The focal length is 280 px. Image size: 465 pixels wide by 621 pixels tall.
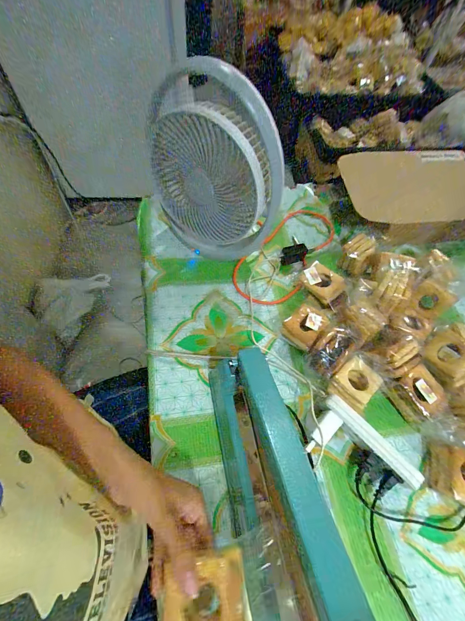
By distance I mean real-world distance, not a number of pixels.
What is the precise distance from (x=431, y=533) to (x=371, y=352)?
23.9 centimetres

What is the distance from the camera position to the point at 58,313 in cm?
45.3

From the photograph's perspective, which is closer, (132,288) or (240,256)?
(132,288)

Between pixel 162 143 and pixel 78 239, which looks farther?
pixel 78 239

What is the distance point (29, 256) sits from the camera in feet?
1.364

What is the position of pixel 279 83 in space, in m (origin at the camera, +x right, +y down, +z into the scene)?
(0.083, -0.403, 0.505)

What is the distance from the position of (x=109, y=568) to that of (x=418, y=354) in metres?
0.472

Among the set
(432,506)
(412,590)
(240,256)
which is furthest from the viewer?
(240,256)

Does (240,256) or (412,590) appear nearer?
(412,590)

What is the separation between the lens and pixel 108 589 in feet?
0.798

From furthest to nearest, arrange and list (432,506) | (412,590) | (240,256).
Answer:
(240,256)
(432,506)
(412,590)

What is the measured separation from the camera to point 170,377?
438 millimetres

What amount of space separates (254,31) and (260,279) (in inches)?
13.71

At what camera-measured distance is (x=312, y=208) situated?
66.4cm

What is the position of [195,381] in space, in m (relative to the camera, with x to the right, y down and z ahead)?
(-0.059, 0.112, 0.439)

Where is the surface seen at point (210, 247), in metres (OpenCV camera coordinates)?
(-0.043, -0.122, 0.543)

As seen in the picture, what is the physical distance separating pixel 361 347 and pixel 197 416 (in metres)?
0.272

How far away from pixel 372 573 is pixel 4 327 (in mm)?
606

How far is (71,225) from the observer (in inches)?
16.83

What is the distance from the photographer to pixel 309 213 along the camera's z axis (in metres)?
0.659

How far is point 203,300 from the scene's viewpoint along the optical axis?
0.512 m

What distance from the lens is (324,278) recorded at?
522mm

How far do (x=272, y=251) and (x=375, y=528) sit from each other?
47.5 cm
